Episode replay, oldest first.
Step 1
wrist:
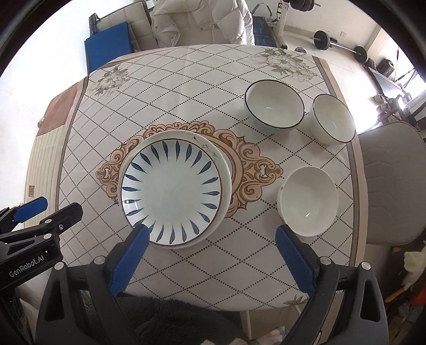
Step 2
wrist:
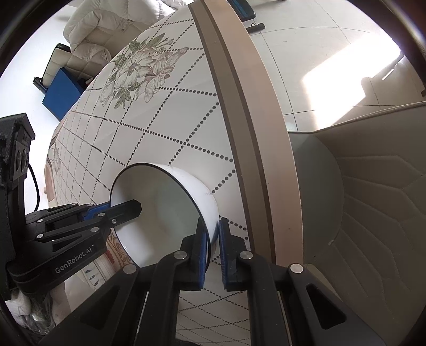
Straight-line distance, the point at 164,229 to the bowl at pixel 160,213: 2.0 cm.
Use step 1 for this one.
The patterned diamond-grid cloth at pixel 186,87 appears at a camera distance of 35.4 cm.
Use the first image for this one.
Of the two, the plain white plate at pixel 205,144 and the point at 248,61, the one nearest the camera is the plain white plate at pixel 205,144.
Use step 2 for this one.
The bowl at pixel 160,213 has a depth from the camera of 17.7 cm.
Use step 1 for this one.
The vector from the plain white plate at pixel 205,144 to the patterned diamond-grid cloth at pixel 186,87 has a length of 19.2 cm.
